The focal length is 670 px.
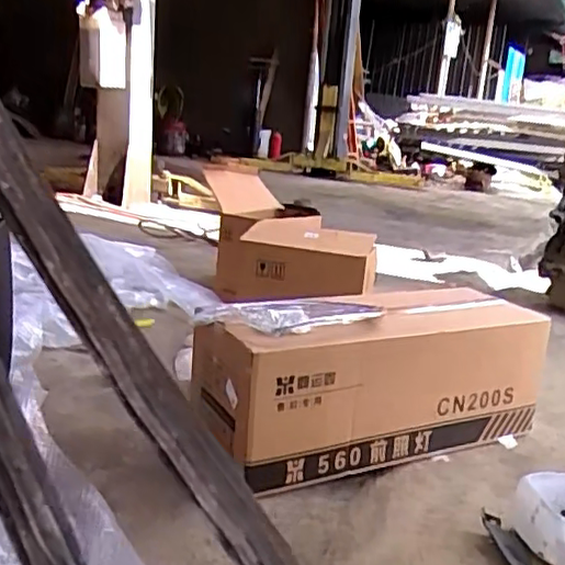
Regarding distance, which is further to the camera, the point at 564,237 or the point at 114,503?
the point at 564,237

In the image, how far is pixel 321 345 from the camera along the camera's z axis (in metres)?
1.21

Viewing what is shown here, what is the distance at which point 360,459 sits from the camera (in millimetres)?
1316

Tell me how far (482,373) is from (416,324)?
0.702 ft

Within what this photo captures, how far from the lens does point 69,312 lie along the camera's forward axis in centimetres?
12.6

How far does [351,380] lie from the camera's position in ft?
4.10

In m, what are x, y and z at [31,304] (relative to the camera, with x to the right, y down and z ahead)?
(-0.672, 0.059, 1.812)

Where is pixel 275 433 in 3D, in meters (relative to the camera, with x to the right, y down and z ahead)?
(-0.012, 0.278, 1.234)

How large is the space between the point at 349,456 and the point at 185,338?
73.2cm

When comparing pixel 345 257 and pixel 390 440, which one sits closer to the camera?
pixel 390 440

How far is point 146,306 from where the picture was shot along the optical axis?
7.174 ft

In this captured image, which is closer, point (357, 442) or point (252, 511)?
point (252, 511)

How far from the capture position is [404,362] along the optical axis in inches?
50.90

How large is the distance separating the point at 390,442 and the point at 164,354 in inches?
31.13

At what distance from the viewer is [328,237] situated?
6.352ft

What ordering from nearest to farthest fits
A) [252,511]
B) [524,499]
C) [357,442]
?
[252,511] → [524,499] → [357,442]

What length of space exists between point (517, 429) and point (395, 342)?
17.95 inches

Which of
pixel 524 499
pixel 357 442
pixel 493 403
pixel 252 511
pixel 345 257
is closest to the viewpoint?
pixel 252 511

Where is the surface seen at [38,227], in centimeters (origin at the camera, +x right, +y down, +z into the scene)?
(-4.5, -1.0, 12.5)

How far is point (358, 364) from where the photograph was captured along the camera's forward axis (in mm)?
1249

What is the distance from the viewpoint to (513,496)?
116.4 centimetres

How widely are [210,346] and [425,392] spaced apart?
0.44 meters

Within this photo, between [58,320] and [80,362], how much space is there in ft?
0.41
